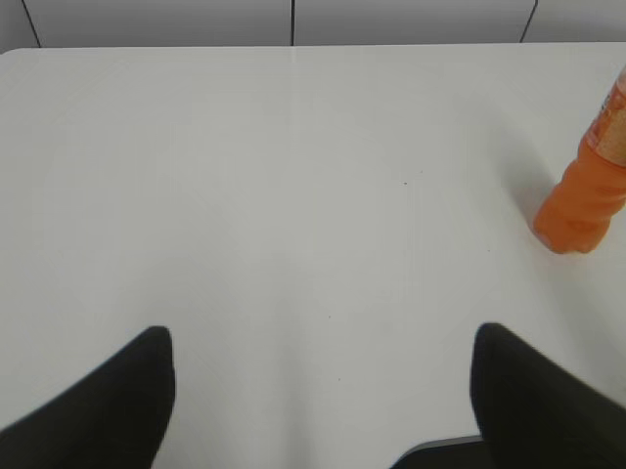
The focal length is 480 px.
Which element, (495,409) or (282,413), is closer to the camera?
(495,409)

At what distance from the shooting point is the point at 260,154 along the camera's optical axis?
0.52 m

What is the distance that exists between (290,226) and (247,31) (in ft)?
1.38

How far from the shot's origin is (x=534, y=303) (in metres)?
0.40

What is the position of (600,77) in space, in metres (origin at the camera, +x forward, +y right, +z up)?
(0.651, 0.385, 0.189)

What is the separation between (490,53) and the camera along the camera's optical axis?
688mm

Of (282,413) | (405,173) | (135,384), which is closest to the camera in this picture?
(135,384)

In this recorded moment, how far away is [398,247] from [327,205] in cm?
8.2

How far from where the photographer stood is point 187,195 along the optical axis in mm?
475

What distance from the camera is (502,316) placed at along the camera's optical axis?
394 millimetres

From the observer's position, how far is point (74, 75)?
615mm

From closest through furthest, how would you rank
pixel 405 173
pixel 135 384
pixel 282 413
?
pixel 135 384 < pixel 282 413 < pixel 405 173

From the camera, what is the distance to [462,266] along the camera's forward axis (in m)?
0.43

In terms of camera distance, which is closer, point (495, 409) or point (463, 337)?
point (495, 409)

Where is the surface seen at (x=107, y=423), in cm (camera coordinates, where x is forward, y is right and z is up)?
(8.7, -3.7, -3.7)

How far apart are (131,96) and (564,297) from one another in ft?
1.69

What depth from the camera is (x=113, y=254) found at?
16.63 inches

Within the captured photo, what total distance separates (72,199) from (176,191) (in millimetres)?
96

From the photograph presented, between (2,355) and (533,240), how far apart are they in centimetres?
45.0

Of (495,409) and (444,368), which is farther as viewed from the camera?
(444,368)

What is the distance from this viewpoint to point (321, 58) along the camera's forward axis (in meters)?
0.67

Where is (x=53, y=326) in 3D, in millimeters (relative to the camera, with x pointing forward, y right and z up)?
(372, -199, -83)

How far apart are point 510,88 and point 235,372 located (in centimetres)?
50.2
